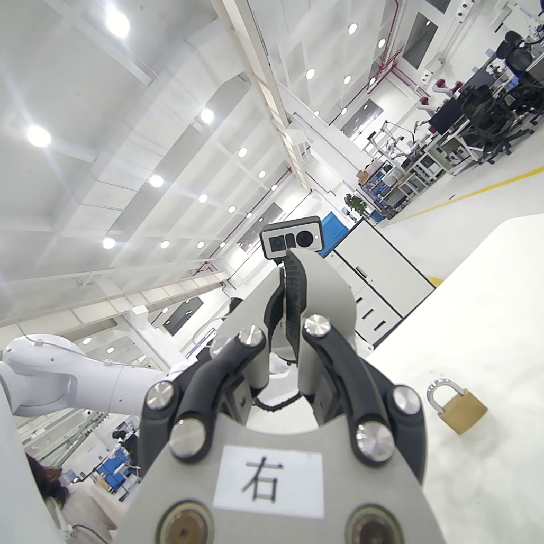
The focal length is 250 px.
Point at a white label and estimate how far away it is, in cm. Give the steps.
Position in the image: (256, 480)
Endpoints: (218, 476), (323, 486)
Size in pixels = sqrt((323 - 218)^2 + (486 - 476)^2) = 105 px
Physical size ≈ 2.4 cm
Depth = focal length * physical size / size in pixels = 250 * 2.4 / 105 = 5.7 cm
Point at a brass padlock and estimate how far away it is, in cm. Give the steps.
Position in the image: (461, 414)
Endpoints: (440, 417), (467, 390)
Size in pixels = sqrt((467 - 440)^2 + (417 - 390)^2) = 38 px
Physical size ≈ 4.2 cm
Depth = focal length * physical size / size in pixels = 250 * 4.2 / 38 = 27.6 cm
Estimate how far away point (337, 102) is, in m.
6.625
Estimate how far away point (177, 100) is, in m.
3.436
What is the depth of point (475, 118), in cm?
366.0
